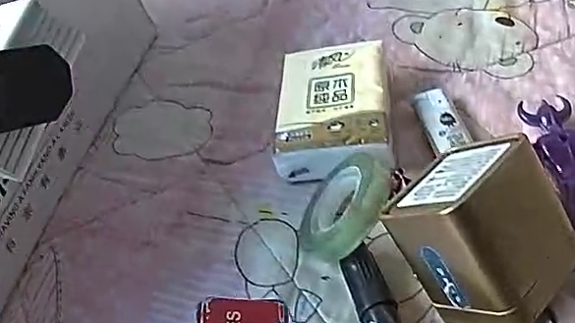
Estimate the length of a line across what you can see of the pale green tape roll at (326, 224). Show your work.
Real size: about 4.7 cm
Edge pixels: (313, 255), (378, 160)
Size in the image = sqrt((378 - 313)^2 + (255 - 160)^2) = 115 px
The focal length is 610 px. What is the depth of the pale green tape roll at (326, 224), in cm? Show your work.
Depth = focal length * real size / size in the image = 610 * 4.7 / 115 = 24.9 cm
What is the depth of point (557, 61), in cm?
28.1
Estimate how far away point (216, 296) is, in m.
0.263
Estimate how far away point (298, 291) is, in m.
0.252
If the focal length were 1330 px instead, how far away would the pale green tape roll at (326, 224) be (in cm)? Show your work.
Depth = focal length * real size / size in the image = 1330 * 4.7 / 115 = 54.4 cm
